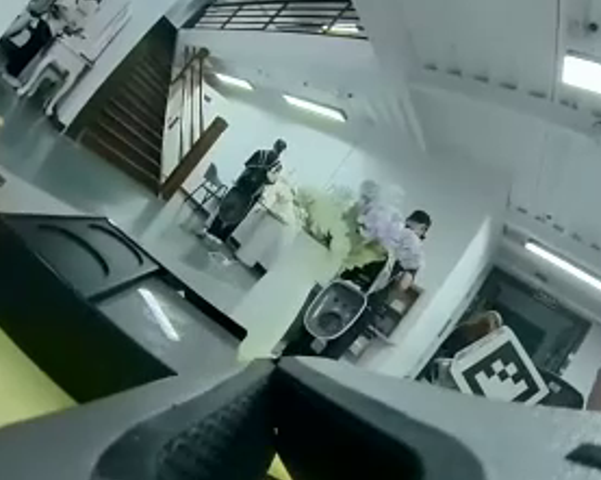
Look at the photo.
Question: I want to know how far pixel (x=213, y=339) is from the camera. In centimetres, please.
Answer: Roughly 38.1 cm.

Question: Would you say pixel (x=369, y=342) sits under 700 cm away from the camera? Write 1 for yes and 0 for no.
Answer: 1

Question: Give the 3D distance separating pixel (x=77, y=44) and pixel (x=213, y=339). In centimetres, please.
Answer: Roughly 409.6 cm.

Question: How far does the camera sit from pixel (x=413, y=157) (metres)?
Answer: The camera is 3.912 m from pixel (x=413, y=157).

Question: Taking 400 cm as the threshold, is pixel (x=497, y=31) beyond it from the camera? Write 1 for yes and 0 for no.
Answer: 0

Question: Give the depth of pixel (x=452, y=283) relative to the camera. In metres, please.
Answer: 3.559 m.

